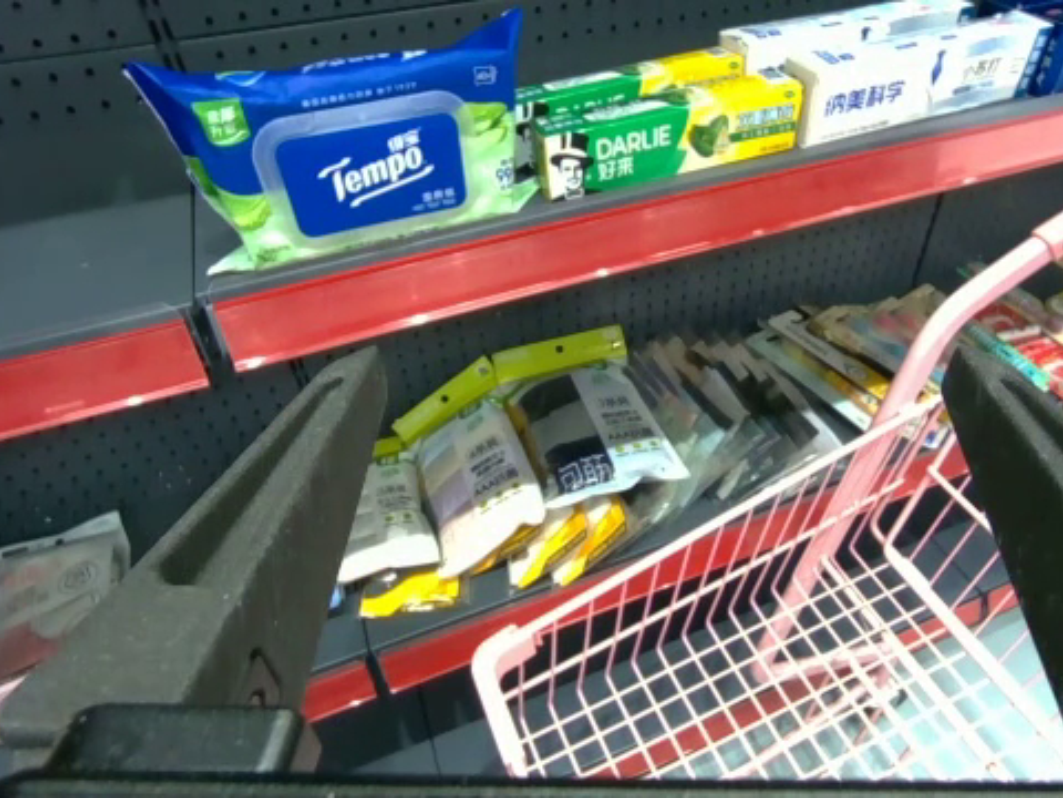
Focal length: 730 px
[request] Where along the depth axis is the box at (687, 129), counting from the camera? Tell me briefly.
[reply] Around 49.4 centimetres.
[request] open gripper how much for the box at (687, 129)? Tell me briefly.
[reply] roughly 5.2 centimetres
